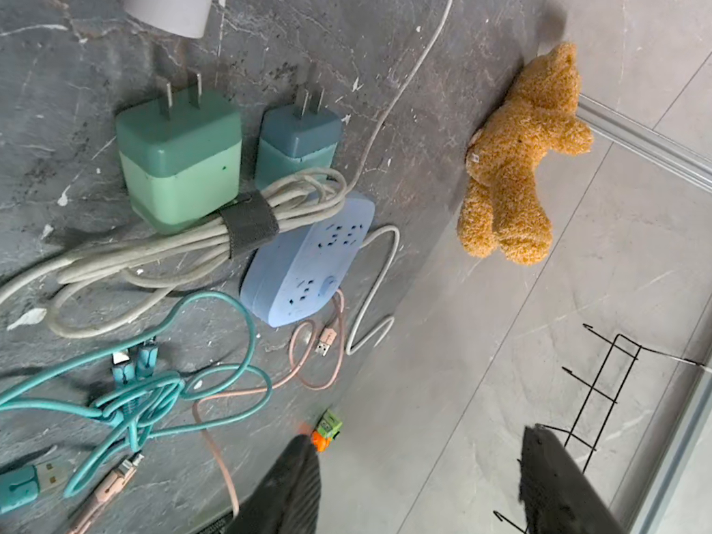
Suppose the left side of the image were blacked out. Would the green adapter at (179, 137) be hidden? yes
If this photo were printed on thin paper and viewed through the back against a light, would the green adapter at (179, 137) appear to the right or left of the pale blue power strip at (302, 262)? right
Is it correct to say that the green adapter at (179, 137) sits farther from the camera than the pale blue power strip at (302, 262)? no
